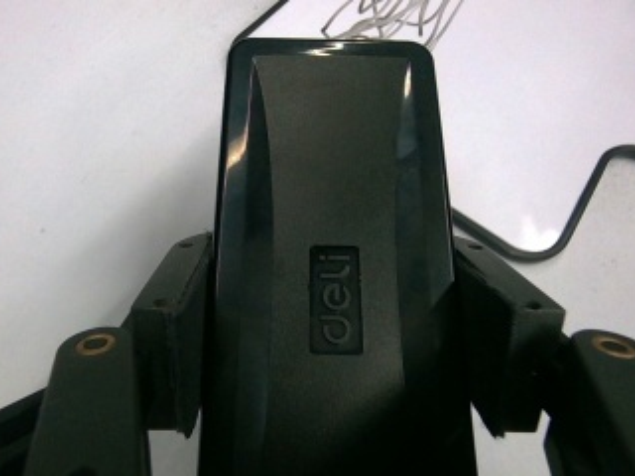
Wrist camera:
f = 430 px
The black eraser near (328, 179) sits 83 millimeters from the camera.
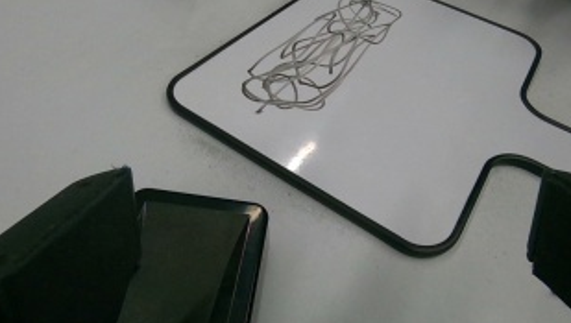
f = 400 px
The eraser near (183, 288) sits 121 millimeters from the camera.
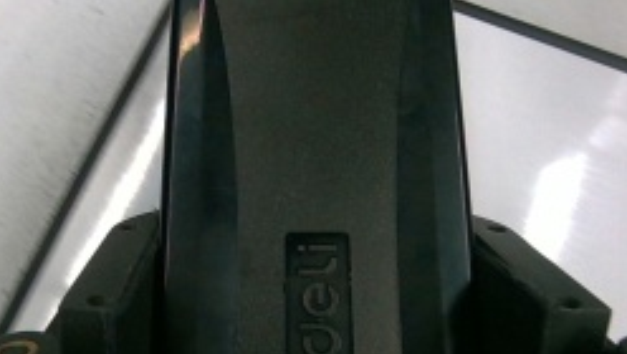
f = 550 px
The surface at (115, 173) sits 118 millimeters from the camera.
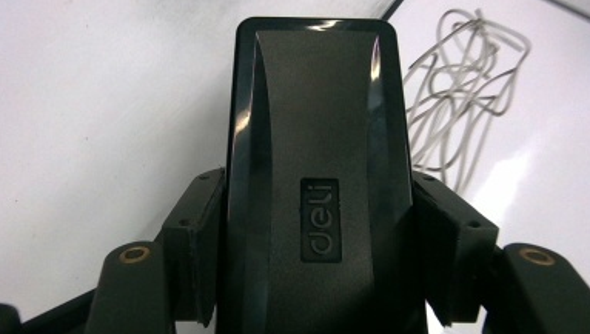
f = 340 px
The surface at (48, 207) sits 128 millimeters from the camera.
